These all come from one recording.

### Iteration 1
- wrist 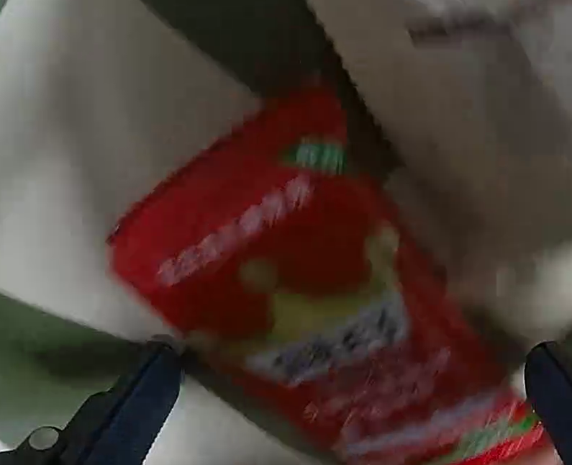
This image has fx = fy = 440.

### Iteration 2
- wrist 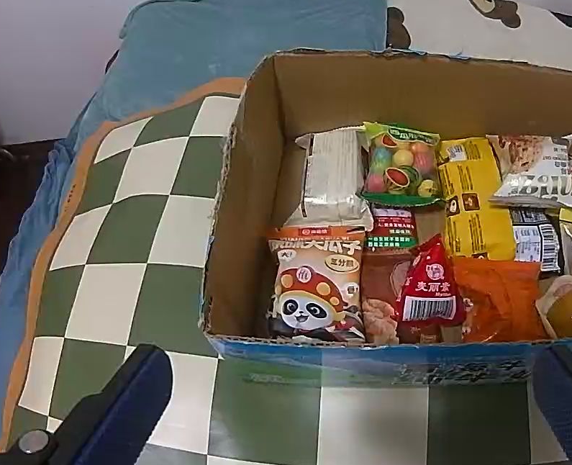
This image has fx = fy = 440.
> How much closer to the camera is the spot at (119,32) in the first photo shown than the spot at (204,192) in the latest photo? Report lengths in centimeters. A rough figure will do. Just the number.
35
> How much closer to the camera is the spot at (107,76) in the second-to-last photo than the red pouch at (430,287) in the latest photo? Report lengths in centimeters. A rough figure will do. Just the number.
22
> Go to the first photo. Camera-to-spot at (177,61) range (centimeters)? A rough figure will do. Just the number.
7
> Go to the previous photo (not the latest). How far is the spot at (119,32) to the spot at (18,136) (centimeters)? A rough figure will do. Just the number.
3
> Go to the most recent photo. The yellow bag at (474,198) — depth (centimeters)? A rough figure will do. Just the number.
34
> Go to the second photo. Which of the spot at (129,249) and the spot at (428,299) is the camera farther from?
spot at (129,249)
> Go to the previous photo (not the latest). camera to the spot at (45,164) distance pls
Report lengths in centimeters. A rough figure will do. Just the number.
8
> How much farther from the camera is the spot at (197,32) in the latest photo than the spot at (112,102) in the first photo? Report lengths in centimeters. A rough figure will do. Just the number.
98
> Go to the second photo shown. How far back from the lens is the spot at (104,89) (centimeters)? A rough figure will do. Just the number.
110
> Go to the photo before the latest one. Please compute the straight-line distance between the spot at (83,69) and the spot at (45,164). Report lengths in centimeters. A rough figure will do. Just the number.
2
